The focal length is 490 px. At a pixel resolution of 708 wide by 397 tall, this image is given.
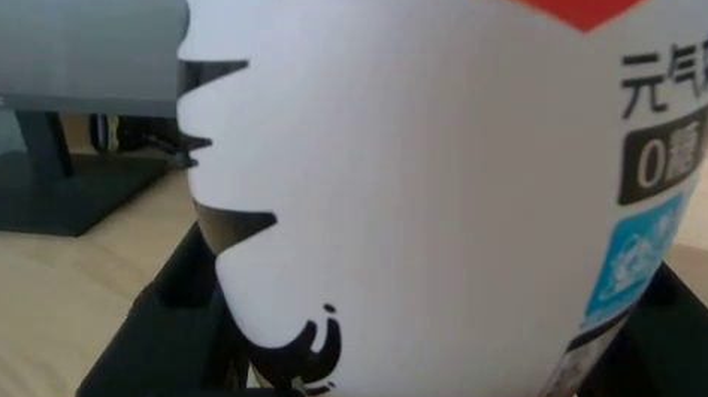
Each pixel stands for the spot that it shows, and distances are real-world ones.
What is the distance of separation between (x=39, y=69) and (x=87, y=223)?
0.520ft

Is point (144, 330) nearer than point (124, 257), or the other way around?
point (144, 330)

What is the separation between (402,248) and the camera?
0.193 feet

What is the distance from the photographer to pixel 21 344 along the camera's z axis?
1.090ft

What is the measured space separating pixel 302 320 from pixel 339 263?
11 millimetres

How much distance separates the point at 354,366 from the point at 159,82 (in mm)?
451

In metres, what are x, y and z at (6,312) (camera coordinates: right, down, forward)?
(-0.250, 0.082, 0.360)

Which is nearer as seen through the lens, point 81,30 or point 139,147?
point 81,30

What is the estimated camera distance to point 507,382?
0.224 feet

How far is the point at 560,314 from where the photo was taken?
0.06 m

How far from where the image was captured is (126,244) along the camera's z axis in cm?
44.0

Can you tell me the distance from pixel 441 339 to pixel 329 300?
0.050 feet

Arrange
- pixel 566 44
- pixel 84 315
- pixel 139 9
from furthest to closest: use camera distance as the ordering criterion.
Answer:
pixel 139 9, pixel 84 315, pixel 566 44

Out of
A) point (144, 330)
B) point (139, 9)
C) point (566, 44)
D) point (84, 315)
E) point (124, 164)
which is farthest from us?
point (124, 164)

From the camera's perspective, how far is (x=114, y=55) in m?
0.46

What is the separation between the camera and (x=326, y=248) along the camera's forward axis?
0.200 ft

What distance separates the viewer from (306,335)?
6.8cm

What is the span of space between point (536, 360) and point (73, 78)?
0.52m

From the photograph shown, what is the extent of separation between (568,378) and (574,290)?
1.8cm

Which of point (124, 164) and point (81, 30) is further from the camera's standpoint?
point (124, 164)

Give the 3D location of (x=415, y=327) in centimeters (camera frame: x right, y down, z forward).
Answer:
(0.8, 1.7, 6.3)

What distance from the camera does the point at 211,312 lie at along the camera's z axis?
8.0cm

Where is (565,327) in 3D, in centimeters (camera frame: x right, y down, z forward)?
(2.8, 1.7, 6.5)
